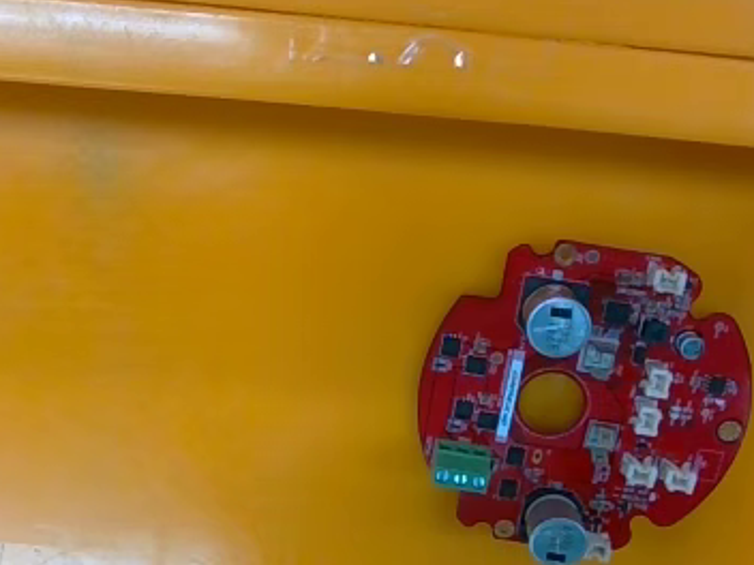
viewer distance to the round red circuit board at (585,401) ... 235mm
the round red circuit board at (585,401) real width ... 92mm
